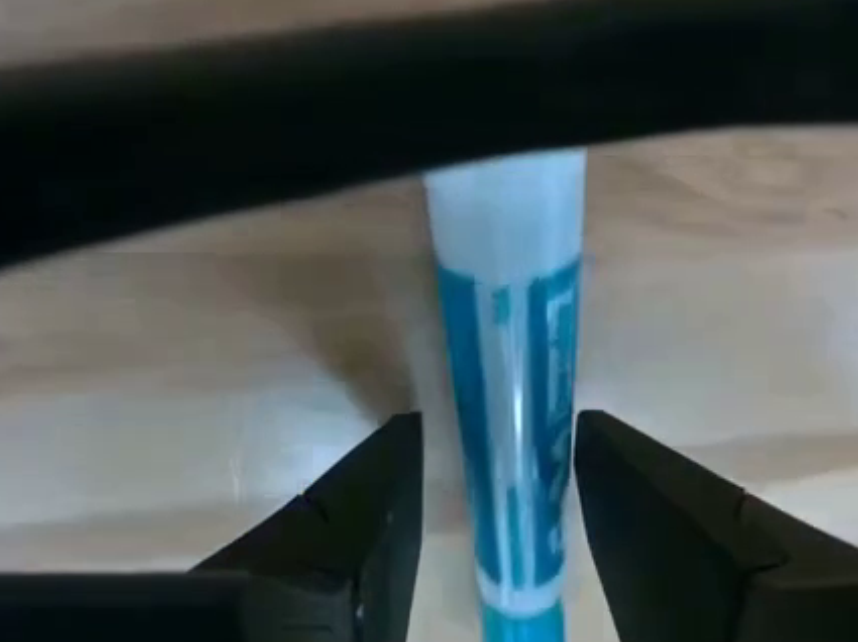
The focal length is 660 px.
in-plane offset from the tool axis to the blue marker at x=503, y=200: 3 mm left, 43 mm up
the blue marker at x=503, y=200 camera depth: 83 mm
